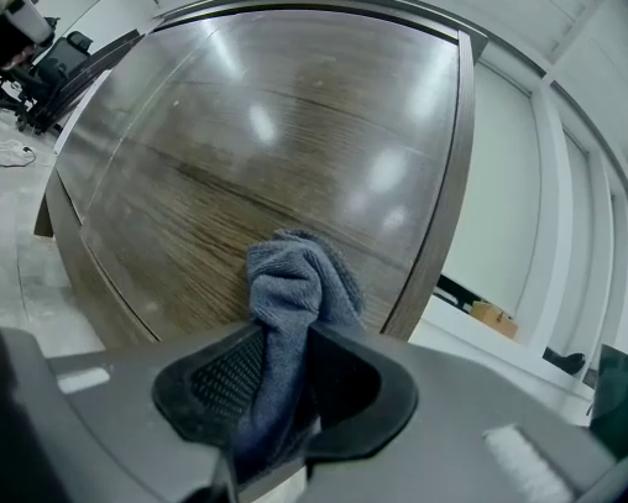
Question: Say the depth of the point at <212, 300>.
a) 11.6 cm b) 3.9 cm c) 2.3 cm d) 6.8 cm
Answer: a

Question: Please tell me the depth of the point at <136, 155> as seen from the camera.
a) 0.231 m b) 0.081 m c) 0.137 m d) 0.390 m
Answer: c

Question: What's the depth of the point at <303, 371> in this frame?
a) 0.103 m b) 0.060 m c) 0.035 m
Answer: a

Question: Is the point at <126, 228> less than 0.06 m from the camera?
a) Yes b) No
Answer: b

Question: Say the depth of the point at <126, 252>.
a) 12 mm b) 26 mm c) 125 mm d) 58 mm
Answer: c

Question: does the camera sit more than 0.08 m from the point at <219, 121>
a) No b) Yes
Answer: b

